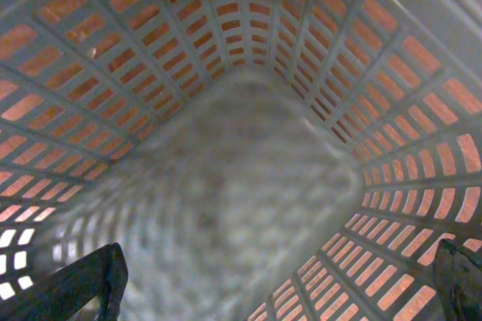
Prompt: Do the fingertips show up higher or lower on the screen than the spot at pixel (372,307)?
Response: Higher

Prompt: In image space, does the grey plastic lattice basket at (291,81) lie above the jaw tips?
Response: Yes

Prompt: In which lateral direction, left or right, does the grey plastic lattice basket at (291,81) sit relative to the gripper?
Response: Right

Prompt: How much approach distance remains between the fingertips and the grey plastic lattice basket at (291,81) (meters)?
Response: 0.307 m

